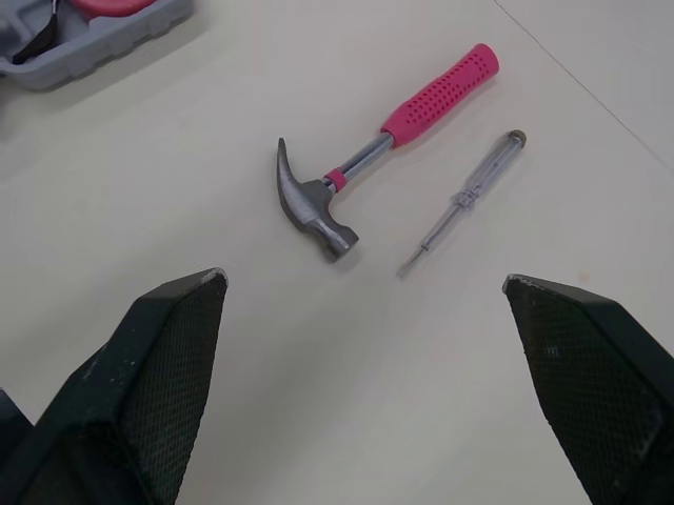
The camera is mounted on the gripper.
camera-to-hammer at [314, 202] distance:
9 inches
pixel [118, 124] camera distance:
9 inches
depth to pixel [233, 203]:
9 inches
pixel [535, 190] z distance from camera:
10 inches
pixel [601, 341] camera depth:
3 inches
distance the hammer at [314, 202] to pixel [618, 405]:
7 inches
